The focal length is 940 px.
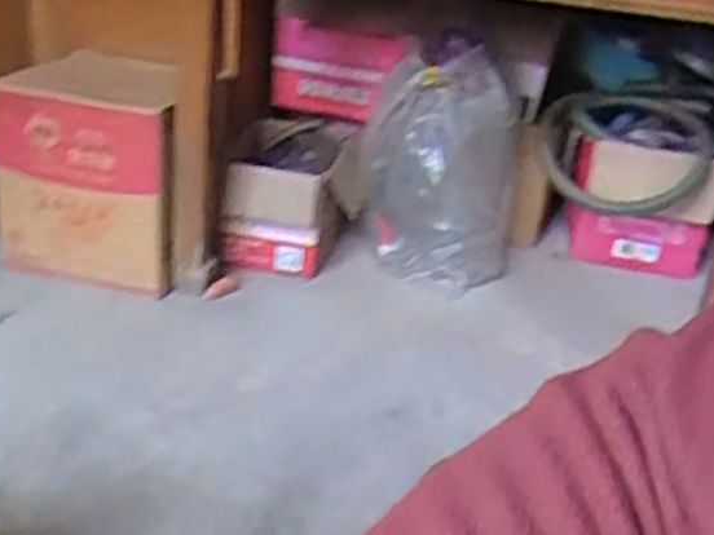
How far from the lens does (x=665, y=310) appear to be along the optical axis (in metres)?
1.730

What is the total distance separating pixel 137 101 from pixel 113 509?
644 millimetres

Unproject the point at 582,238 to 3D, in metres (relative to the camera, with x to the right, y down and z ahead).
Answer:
(0.458, -0.059, 1.908)

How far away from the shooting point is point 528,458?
36.5cm

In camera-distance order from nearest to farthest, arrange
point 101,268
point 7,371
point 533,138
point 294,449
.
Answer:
1. point 294,449
2. point 7,371
3. point 101,268
4. point 533,138

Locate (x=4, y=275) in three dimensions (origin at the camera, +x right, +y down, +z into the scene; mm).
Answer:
(-584, 14, 1561)

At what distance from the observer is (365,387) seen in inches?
55.42

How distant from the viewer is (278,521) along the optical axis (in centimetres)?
115.7

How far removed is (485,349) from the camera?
154.2 centimetres

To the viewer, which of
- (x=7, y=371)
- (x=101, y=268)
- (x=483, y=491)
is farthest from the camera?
(x=101, y=268)

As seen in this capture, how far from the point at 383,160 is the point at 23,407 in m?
0.749

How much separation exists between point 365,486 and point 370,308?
465mm

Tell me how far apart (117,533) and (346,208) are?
2.664 feet

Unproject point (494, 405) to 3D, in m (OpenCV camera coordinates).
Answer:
(0.209, 0.209, 1.425)

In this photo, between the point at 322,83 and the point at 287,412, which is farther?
the point at 322,83

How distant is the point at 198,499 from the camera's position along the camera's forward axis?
116.4 centimetres

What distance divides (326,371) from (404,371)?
124 millimetres

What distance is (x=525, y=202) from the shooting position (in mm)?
1881

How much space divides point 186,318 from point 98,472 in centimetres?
41.4

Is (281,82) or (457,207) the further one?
(281,82)

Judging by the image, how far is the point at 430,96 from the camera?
1631mm

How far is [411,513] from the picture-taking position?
1.187ft
